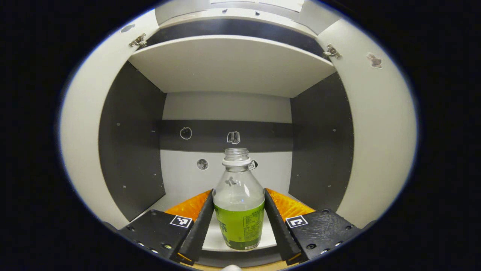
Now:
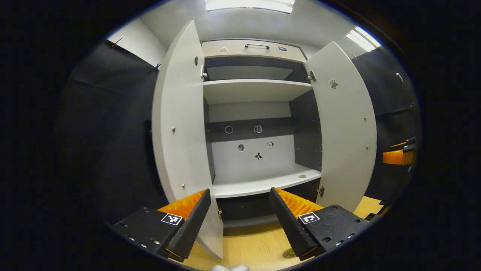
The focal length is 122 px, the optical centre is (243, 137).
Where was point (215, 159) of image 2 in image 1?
[165, 176]
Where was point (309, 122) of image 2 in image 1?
[326, 133]
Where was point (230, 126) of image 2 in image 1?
[189, 128]
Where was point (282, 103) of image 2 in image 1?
[278, 99]
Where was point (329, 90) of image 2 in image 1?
[369, 70]
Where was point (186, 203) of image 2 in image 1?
on the gripper
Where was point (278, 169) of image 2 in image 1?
hidden
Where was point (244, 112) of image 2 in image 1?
[214, 107]
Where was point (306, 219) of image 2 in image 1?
on the gripper
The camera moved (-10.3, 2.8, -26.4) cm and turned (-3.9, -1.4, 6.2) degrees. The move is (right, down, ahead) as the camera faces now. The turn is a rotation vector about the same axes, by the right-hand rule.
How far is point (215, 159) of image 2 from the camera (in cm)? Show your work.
In image 1: (165, 176)
Lens distortion: too large to triangulate
Depth by eye ≈ 62.4 cm
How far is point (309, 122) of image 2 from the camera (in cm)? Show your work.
In image 1: (326, 133)
Lens distortion: too large to triangulate
Depth by eye ≈ 51.4 cm
